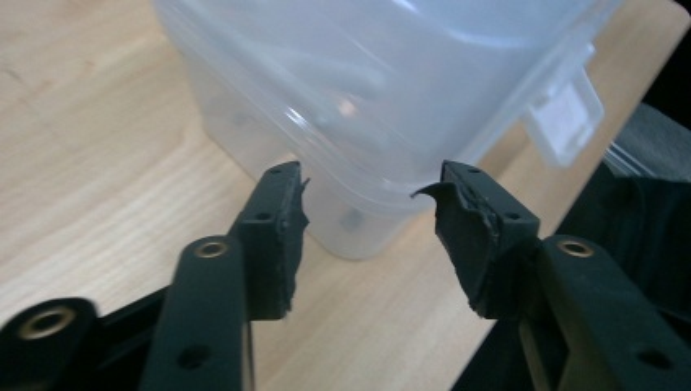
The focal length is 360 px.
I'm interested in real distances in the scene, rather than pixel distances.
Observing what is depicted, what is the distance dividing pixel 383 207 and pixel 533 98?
0.392ft

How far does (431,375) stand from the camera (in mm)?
216

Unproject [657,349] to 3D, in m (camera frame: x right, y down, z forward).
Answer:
(0.044, 0.022, 0.050)

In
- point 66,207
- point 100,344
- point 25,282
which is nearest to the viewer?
point 100,344

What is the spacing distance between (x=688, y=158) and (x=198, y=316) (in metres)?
1.705

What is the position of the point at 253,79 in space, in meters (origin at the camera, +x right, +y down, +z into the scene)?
(-0.042, -0.053, 0.161)

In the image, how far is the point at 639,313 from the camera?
0.056 metres

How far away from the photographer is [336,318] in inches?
8.74

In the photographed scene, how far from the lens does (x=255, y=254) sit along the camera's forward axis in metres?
0.080

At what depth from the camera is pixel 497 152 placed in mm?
303

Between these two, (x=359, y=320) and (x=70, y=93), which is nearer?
(x=359, y=320)

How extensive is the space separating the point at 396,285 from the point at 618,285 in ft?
0.596

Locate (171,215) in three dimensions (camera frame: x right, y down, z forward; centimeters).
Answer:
(-11.6, 1.3, 23.5)

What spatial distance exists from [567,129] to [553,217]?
8.0 centimetres

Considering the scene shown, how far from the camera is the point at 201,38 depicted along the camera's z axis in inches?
6.79

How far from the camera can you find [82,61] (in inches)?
10.97

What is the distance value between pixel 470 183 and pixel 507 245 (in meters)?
0.022

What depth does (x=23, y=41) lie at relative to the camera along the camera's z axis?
0.278m

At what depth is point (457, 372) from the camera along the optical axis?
218 mm

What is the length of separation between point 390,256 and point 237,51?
0.159m

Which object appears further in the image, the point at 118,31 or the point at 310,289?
the point at 118,31

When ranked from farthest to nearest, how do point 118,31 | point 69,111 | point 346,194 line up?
point 118,31, point 69,111, point 346,194

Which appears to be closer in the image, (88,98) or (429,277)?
(429,277)
